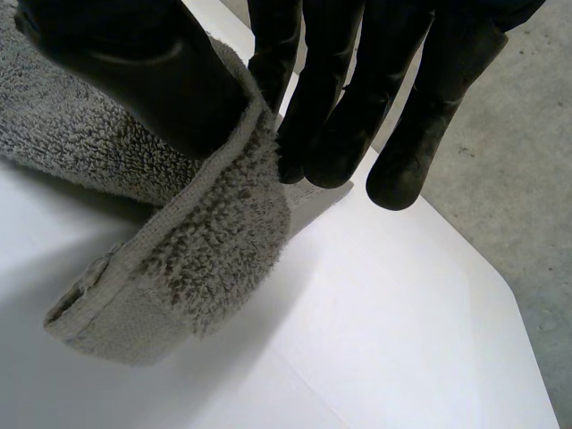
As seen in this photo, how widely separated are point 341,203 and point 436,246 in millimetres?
207

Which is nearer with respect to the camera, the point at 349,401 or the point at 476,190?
the point at 349,401

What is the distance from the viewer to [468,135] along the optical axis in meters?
0.609

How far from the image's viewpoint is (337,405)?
19.9 centimetres

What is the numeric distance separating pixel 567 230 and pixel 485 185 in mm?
149

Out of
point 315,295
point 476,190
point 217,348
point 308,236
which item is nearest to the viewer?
point 217,348

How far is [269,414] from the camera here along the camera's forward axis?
0.557ft

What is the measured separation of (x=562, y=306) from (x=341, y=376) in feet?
2.054

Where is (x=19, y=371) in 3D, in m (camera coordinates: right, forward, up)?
(-0.095, 0.125, -0.058)

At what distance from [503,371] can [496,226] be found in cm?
33.4

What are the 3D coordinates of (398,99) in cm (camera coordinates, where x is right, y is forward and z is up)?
(20.8, 63.4, 20.2)

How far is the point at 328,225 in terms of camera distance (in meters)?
0.344

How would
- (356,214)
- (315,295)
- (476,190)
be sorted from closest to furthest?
(315,295) → (356,214) → (476,190)

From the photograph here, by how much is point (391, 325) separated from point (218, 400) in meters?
0.176

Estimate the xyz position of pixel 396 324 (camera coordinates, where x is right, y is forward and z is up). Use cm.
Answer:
(9.5, 29.4, -9.5)

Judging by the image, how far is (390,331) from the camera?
28.3cm

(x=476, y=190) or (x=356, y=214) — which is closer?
(x=356, y=214)

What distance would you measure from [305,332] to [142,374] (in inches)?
4.14

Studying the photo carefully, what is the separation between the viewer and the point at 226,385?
0.168 m

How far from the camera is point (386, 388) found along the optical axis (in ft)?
0.770

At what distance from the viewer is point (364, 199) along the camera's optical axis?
0.461 metres

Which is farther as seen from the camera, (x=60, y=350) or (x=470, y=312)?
(x=470, y=312)

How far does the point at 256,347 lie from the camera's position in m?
0.193
